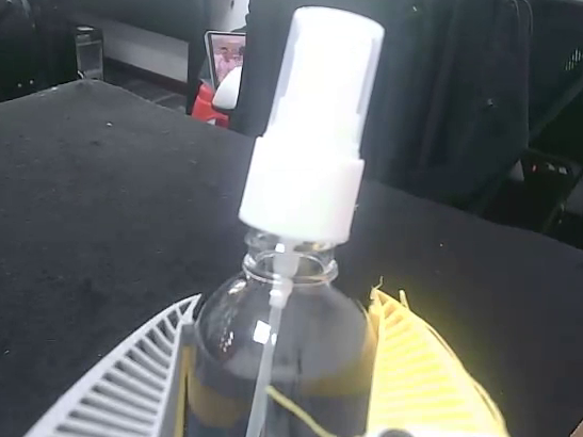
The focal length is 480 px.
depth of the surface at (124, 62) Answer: The picture puts the surface at (124, 62) at a depth of 2411 mm.
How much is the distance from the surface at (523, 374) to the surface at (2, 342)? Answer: A string stretched from the surface at (523, 374) to the surface at (2, 342) would measure 325 mm.
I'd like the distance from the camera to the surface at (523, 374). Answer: Along the camera's viewing axis, the surface at (523, 374) is 325 mm out.
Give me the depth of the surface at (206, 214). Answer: From the viewpoint of this photo, the surface at (206, 214) is 412 mm away.
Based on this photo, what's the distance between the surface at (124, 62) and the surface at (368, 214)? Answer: The straight-line distance between the surface at (124, 62) and the surface at (368, 214) is 2293 mm.
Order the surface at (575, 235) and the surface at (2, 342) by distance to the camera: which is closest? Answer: For the surface at (575, 235) versus the surface at (2, 342), closer to the camera is the surface at (2, 342).
